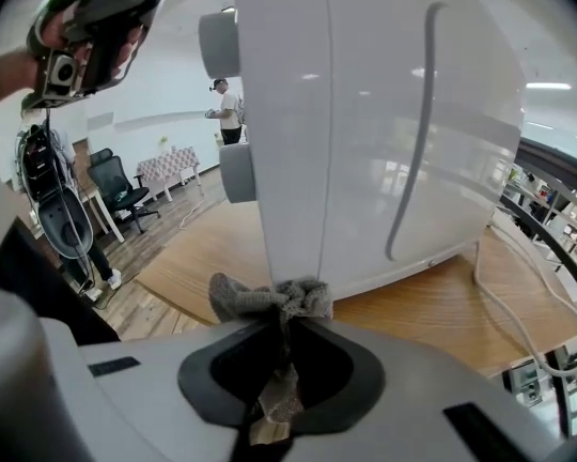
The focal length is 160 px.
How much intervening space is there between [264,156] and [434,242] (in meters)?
0.154

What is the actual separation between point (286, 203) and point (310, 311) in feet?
0.227

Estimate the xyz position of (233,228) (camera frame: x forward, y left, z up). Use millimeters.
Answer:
(249, 87, 4)

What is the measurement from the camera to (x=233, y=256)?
7.90 inches

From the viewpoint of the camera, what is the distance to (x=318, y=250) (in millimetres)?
100

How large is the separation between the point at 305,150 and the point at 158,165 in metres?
2.954

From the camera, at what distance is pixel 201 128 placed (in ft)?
10.406

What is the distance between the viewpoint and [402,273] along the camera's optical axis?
0.127 metres

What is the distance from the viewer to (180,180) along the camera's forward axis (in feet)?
9.791

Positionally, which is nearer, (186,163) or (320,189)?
(320,189)

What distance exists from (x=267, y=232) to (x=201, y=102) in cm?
443.9

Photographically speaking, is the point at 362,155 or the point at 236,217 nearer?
the point at 362,155

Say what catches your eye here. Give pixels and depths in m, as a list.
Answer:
- grey cloth [269,297]: 0.097 m

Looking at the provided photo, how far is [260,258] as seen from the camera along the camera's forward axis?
196mm

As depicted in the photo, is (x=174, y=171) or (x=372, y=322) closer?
(x=372, y=322)

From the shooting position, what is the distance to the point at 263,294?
0.322 feet

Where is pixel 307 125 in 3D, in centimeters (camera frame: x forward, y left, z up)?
(6.5, -0.8, 4.7)

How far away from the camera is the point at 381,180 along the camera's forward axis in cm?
8.8
